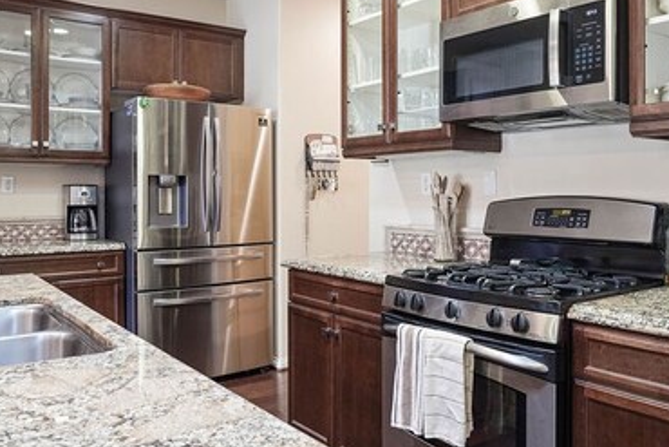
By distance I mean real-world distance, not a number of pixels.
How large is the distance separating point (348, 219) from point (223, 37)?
1.64 metres

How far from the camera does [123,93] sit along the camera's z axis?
4461 millimetres

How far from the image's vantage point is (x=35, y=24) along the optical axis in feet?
13.0

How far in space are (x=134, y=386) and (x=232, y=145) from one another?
3197mm

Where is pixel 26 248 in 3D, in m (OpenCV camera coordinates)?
(-1.76, 0.14, 3.75)

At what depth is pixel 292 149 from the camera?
4418 mm

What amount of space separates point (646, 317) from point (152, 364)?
3.87ft

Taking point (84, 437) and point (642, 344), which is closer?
point (84, 437)

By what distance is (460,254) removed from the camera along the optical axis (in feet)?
9.44

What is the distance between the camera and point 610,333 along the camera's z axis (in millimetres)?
1652

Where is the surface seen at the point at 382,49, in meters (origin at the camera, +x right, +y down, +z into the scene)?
(0.23, -0.81, 2.89)

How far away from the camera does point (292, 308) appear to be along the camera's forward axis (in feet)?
9.88

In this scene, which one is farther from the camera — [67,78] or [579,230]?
[67,78]

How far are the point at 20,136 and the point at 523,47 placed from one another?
10.3ft

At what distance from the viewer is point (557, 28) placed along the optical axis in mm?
2070

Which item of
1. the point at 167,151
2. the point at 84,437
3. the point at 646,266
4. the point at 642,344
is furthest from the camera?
the point at 167,151

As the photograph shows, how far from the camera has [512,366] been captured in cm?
184

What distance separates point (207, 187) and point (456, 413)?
8.42 feet

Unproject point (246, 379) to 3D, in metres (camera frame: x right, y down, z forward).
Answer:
(-0.57, 1.02, 4.29)

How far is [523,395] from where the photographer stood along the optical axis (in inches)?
72.3

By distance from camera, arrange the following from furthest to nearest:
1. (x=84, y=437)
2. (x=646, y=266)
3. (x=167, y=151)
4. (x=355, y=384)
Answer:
(x=167, y=151)
(x=355, y=384)
(x=646, y=266)
(x=84, y=437)

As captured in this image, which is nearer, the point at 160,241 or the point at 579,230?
the point at 579,230

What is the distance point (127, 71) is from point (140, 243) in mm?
1230
